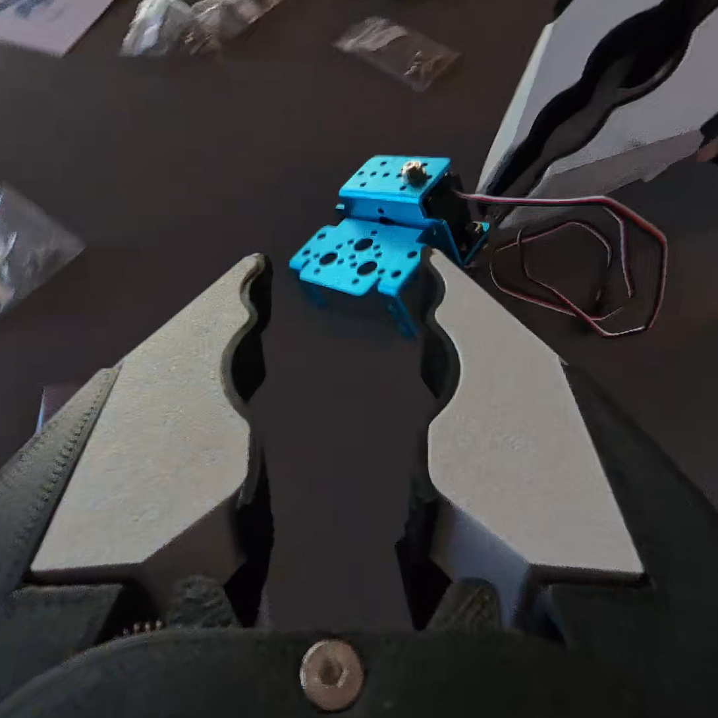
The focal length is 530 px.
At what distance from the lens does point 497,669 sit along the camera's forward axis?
2.14 inches

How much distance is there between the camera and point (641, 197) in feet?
0.841

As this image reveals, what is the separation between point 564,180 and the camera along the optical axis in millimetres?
170

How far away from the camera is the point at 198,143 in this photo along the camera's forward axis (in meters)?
0.263

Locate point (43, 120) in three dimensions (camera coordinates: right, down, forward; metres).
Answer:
(-0.168, -0.129, 0.266)

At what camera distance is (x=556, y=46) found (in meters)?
0.168

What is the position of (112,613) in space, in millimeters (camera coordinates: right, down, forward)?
(-27, 28, 62)

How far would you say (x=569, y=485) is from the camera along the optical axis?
0.246 ft

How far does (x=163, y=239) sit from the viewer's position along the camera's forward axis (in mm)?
240

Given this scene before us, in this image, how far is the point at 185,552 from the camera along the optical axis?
0.225ft

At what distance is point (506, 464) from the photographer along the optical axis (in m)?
0.078
